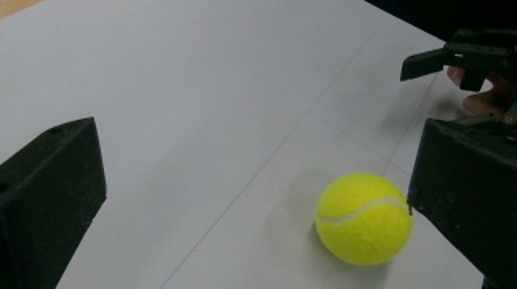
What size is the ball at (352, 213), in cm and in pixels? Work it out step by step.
Actual size ≈ 6.1 cm
Endpoints: (321, 198), (405, 240)
Apparent size = √((405 − 321)² + (240 − 198)²) = 94 px
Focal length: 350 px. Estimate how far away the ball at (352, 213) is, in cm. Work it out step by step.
Depth = focal length × actual size ÷ apparent size = 350 × 6.1 ÷ 94 = 22.7 cm
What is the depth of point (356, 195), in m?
0.234
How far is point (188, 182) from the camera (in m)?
0.283
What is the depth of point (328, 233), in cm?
24.3
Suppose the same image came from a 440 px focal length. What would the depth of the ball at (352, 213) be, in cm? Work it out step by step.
Depth = focal length × actual size ÷ apparent size = 440 × 6.1 ÷ 94 = 28.6 cm
